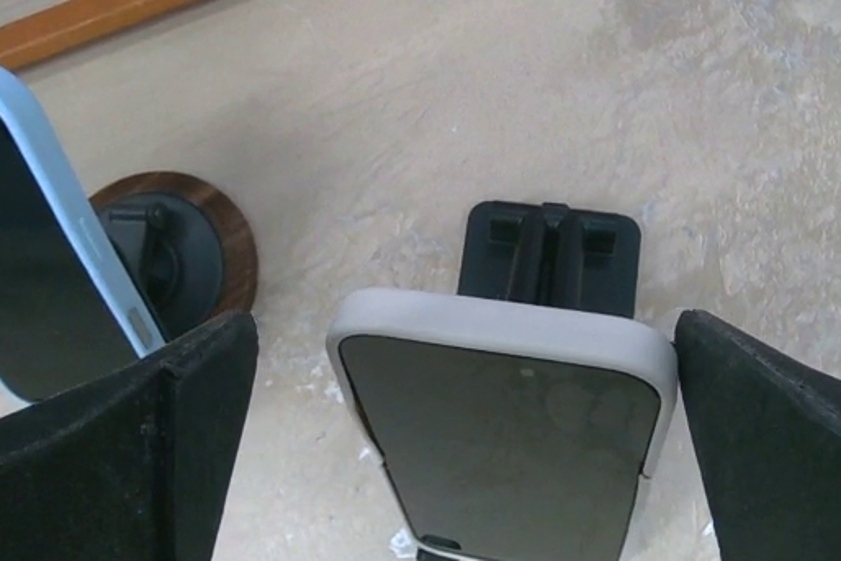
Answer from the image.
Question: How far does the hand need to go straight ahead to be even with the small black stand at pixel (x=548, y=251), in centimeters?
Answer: 8.2

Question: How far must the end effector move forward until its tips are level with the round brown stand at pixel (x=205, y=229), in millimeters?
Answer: 113

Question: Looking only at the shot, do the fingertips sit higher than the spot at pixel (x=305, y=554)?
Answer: yes

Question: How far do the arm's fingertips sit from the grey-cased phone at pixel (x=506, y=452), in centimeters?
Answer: 3.7

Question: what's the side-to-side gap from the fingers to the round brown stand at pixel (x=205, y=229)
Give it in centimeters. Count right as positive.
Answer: -11.1

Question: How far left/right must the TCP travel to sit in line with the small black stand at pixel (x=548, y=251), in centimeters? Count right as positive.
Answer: 2.9

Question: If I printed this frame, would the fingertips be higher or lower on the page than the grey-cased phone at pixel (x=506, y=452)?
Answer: higher

